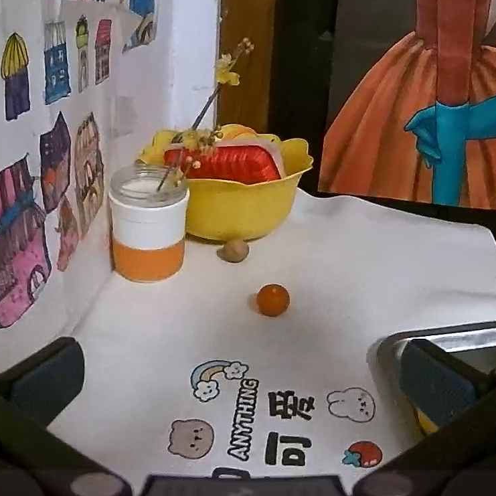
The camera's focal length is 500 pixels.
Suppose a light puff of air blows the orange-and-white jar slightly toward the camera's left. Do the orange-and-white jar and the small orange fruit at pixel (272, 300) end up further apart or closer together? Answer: Further apart
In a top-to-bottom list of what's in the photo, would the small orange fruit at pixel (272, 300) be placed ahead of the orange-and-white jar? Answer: No
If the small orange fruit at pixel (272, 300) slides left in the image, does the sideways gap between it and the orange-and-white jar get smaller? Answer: Yes
